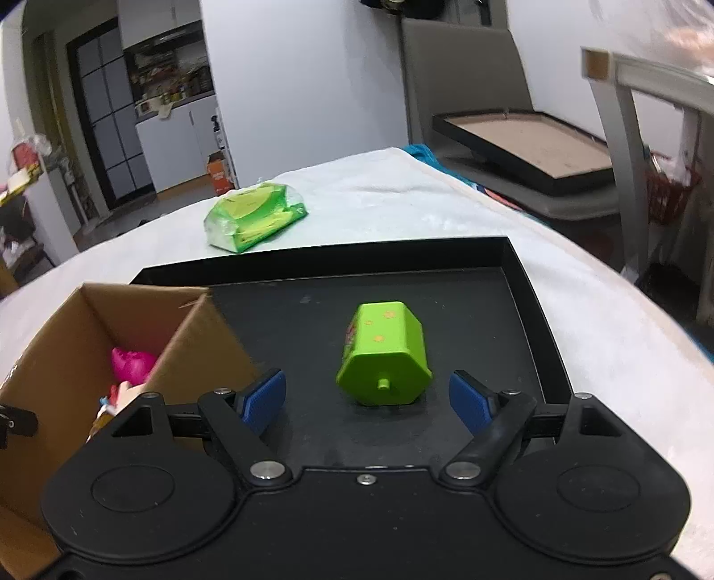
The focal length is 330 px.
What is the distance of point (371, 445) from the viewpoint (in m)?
0.19

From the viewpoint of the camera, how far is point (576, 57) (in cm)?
57.5

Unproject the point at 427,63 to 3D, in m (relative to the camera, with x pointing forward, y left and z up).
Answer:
(0.675, -0.154, 0.577)

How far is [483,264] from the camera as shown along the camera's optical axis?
0.30 m

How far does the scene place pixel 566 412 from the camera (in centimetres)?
7.6

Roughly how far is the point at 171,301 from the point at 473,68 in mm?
910

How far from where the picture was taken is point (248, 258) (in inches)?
12.68

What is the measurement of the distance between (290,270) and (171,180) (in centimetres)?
264.0

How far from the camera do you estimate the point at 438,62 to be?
2.234 ft

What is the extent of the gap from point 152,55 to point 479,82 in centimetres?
288.5

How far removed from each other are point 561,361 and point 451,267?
15.3cm

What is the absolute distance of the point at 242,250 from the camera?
41.6 centimetres

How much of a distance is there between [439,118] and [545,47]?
47.1 centimetres

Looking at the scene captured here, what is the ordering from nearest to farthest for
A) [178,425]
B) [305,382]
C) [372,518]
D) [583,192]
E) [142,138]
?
1. [372,518]
2. [178,425]
3. [305,382]
4. [583,192]
5. [142,138]

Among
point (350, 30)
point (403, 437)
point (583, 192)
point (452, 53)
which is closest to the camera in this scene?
point (403, 437)

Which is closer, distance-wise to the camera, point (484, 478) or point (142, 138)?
point (484, 478)

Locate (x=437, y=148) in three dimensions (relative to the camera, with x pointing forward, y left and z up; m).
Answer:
(0.741, -0.173, 0.355)

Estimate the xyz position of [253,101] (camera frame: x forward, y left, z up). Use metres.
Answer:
(1.270, 0.512, 0.878)

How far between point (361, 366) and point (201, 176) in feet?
9.00

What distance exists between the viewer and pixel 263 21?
1.05 metres

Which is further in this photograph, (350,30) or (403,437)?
(350,30)

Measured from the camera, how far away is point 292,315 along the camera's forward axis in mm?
290

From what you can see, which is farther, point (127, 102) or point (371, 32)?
point (127, 102)
